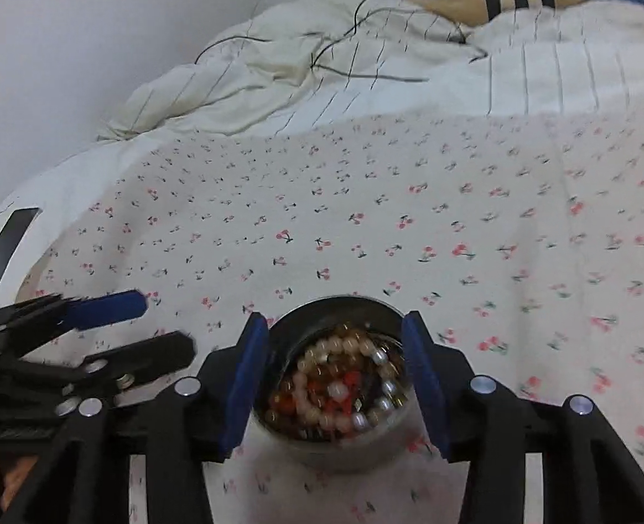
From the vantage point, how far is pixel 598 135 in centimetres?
25.1

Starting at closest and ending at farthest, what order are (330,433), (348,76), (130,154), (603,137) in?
(330,433) < (603,137) < (130,154) < (348,76)

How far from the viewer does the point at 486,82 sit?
40.9cm

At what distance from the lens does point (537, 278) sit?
0.198 metres

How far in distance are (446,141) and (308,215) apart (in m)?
0.183

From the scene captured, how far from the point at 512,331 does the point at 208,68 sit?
725 mm

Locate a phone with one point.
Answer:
[5, 249]

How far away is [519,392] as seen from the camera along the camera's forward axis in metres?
0.157

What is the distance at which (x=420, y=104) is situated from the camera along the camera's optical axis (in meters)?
0.441

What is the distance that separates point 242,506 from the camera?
16.4 centimetres

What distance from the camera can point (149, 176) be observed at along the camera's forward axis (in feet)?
1.504

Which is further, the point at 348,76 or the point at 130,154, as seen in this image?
the point at 348,76

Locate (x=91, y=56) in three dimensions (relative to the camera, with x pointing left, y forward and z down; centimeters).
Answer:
(54.8, 54.8, -46.1)

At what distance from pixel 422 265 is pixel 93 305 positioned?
23.8 cm

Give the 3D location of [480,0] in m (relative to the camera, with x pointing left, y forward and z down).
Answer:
(-0.383, 0.577, -0.630)

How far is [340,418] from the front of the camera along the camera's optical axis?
16.0cm

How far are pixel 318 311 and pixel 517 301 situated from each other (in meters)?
0.131

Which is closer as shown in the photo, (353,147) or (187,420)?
(187,420)
